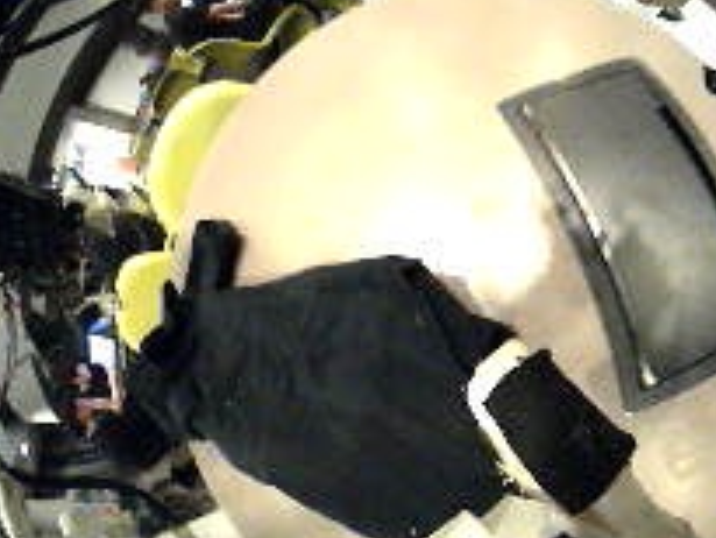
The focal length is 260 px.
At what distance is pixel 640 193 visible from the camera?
9.6 cm

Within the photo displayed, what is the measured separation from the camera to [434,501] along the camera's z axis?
138 mm

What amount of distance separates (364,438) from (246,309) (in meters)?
0.175

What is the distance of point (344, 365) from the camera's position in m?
0.196

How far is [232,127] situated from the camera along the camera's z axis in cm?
42.9

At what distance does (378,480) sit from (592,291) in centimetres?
20.0

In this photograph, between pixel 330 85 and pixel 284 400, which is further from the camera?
pixel 330 85

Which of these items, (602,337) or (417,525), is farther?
(417,525)

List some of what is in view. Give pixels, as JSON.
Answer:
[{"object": "dark flat tray", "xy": [654, 218]}]

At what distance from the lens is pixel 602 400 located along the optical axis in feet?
0.324

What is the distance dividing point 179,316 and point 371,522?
333 mm

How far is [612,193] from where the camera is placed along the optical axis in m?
0.108

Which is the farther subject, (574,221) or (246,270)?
(246,270)

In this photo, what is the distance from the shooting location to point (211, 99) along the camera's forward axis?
1.760ft

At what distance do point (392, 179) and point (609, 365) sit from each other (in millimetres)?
202

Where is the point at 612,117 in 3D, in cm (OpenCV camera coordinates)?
(16.1, -10.7, 10.8)

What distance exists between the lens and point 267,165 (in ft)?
1.071

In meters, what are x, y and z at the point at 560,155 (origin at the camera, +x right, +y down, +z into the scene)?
(0.125, -0.076, 0.129)
